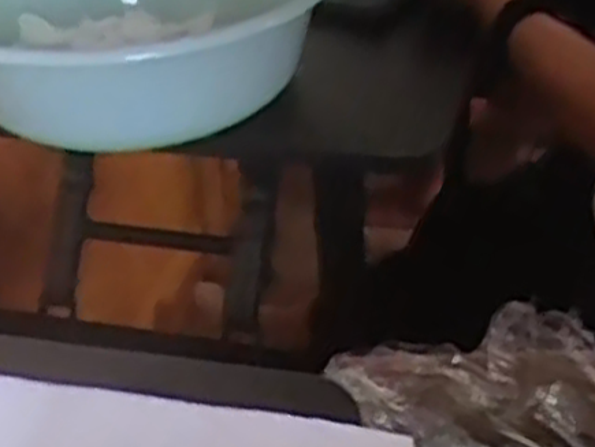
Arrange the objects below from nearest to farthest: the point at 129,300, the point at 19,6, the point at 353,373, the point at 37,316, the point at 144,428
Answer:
1. the point at 144,428
2. the point at 353,373
3. the point at 19,6
4. the point at 37,316
5. the point at 129,300

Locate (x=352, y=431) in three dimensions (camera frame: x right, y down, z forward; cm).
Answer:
(2.2, 8.4, 40.0)

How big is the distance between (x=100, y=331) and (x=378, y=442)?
492 millimetres

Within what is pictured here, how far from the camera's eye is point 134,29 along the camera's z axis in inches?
30.22

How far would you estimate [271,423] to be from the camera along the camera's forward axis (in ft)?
1.34

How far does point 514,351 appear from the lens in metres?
0.69

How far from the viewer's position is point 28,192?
858 mm

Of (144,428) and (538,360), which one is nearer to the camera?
(144,428)

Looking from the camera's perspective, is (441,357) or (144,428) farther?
(441,357)

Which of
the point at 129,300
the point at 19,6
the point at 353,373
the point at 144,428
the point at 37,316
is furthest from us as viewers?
the point at 129,300

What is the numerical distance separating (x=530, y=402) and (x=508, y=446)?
0.03m

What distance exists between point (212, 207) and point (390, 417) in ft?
2.72

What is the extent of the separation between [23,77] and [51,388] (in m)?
0.25

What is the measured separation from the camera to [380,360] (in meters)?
0.65

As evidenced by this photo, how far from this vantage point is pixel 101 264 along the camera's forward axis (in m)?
1.52

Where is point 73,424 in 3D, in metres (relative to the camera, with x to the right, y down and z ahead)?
(-0.094, 0.084, 0.415)

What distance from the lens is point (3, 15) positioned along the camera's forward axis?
2.339ft

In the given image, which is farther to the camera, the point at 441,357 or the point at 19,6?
the point at 19,6

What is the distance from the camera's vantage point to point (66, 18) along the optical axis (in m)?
0.77

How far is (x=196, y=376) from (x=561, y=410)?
29.4cm

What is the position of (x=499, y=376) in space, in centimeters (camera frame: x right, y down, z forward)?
(13.7, 10.3, 67.2)

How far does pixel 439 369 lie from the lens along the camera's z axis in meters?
0.65

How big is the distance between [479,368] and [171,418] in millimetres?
305
